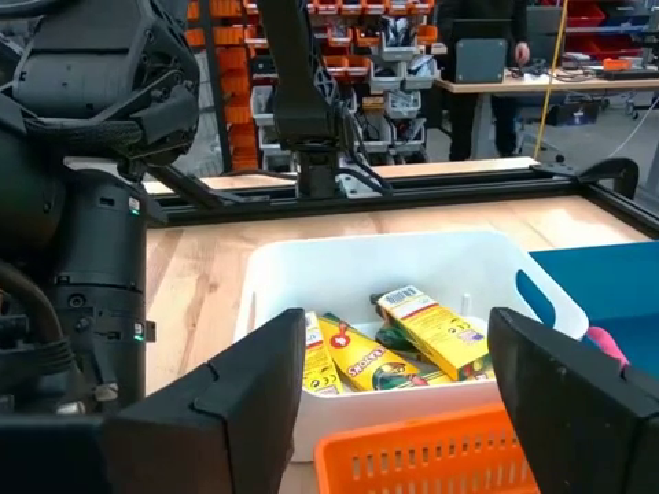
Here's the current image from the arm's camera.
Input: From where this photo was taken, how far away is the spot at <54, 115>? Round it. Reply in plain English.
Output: From the lens, the spot at <54, 115> is about 20 cm away.
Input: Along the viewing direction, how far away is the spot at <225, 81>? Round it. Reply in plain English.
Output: In this image, the depth of the spot at <225, 81> is roughly 235 cm.
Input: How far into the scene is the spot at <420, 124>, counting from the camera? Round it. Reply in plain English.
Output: The distance from the camera to the spot at <420, 124> is 215 cm.
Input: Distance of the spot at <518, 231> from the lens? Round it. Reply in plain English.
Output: Seen from the camera, the spot at <518, 231> lies at a depth of 51 cm.
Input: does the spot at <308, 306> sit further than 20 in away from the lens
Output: no
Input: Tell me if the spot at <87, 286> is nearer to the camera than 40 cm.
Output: yes
